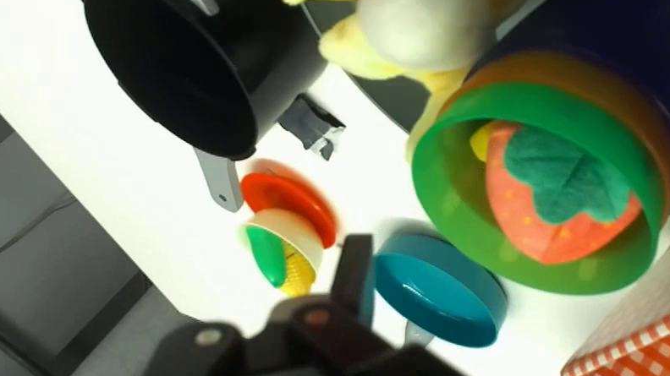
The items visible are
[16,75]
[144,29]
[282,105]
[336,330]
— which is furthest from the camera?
[16,75]

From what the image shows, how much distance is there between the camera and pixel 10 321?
267.3 cm

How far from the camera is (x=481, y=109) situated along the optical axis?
165 millimetres

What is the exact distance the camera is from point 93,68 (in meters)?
0.605

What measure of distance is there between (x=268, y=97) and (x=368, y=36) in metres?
0.121

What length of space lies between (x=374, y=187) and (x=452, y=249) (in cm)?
7.3

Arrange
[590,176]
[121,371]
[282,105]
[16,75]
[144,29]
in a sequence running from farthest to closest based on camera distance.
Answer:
[121,371], [16,75], [144,29], [282,105], [590,176]

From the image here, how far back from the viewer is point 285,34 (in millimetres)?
329

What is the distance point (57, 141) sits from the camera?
32.24 inches

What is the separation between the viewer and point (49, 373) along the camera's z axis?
2803mm

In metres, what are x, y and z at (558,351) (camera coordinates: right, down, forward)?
(0.170, 0.125, 0.457)

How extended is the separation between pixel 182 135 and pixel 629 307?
269 mm

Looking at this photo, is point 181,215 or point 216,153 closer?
point 216,153

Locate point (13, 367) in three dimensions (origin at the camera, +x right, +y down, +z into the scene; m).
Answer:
(-1.270, 0.718, 2.706)

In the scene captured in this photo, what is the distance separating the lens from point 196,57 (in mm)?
401

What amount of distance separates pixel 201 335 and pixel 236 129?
0.883ft

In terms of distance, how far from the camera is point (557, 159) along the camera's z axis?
0.519 ft

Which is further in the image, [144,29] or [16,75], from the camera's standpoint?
[16,75]

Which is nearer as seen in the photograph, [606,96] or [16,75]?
[606,96]

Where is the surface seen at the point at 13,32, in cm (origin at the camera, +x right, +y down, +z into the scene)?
(-30.9, -15.2, 64.8)

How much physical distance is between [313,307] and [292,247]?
1.347 feet

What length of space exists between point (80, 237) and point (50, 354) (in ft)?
1.645

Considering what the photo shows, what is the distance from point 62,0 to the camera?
1.777 feet
